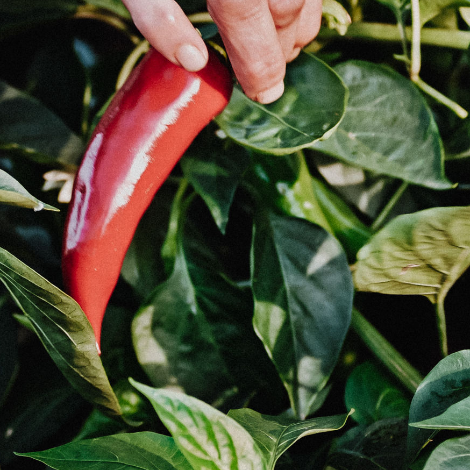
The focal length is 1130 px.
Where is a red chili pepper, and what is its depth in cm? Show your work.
Position in the image: (131, 169)
Edge pixels: (72, 296), (209, 56)
Size in pixels = sqrt((209 - 72)^2 + (296 - 56)^2) = 276 px
Real size: about 10.1 cm
Distance = focal length * real size / size in pixels = 1130 * 10.1 / 276 = 41.4 cm
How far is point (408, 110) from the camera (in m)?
0.442
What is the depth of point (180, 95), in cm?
41.0
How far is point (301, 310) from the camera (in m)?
0.432
